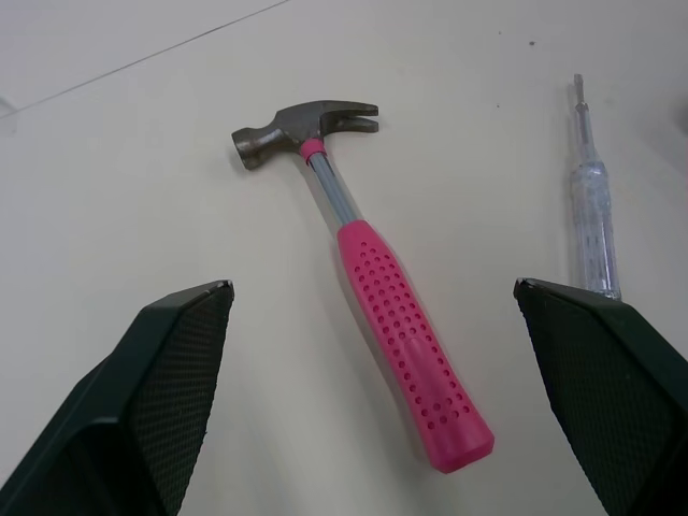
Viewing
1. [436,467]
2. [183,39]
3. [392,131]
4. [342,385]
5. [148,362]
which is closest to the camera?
[148,362]

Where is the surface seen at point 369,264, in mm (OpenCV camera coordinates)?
(11, 1, 180)

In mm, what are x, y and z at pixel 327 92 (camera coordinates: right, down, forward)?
(-9, -100, 249)

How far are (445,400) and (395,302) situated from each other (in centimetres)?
4.1

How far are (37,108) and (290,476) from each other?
12.01 inches

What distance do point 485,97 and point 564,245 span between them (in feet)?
0.314

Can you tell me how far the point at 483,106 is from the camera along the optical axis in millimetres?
223

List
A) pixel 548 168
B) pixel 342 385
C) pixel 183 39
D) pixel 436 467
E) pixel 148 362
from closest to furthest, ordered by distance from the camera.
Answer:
pixel 148 362 < pixel 436 467 < pixel 342 385 < pixel 548 168 < pixel 183 39

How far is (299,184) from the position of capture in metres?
0.222

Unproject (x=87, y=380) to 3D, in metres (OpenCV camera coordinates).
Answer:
(-0.038, 0.017, 0.062)

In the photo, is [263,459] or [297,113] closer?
[263,459]

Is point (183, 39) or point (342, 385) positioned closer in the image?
point (342, 385)

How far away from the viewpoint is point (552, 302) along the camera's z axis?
8.6 centimetres

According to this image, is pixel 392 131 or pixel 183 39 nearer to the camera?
pixel 392 131

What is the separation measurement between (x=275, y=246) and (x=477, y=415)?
118 mm

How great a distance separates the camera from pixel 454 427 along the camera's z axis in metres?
0.142

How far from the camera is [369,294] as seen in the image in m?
0.173

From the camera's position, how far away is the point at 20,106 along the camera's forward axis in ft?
0.978

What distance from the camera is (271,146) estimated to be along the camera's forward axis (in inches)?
8.62

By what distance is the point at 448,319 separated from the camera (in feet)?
0.573

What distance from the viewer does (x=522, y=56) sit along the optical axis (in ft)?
0.772

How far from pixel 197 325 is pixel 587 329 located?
0.232 ft
